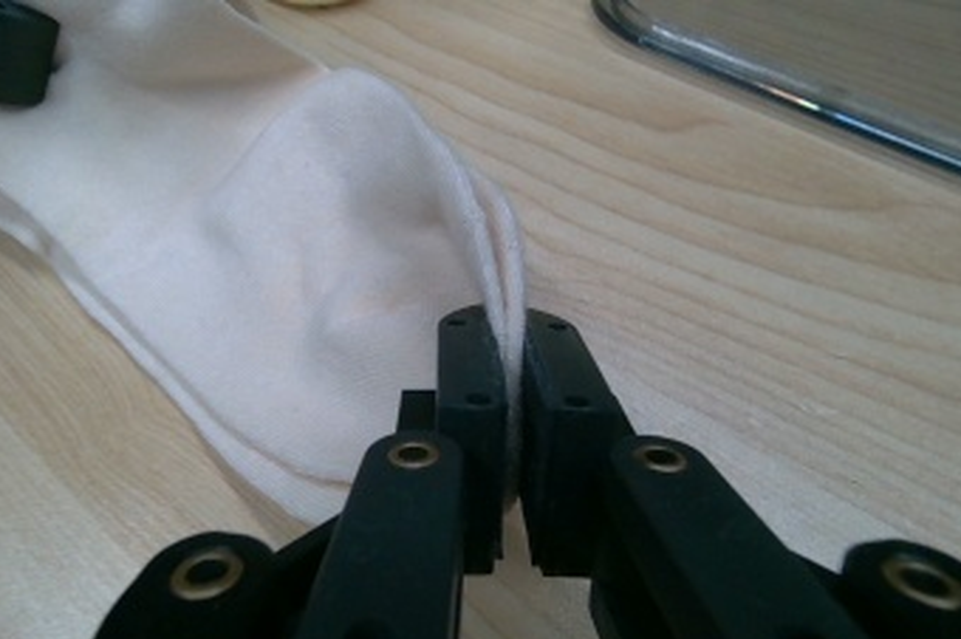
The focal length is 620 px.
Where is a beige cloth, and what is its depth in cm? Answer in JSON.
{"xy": [250, 207], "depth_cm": 14.0}
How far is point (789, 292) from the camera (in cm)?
13.9
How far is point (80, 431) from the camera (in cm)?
13.0
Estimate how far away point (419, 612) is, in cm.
5.1
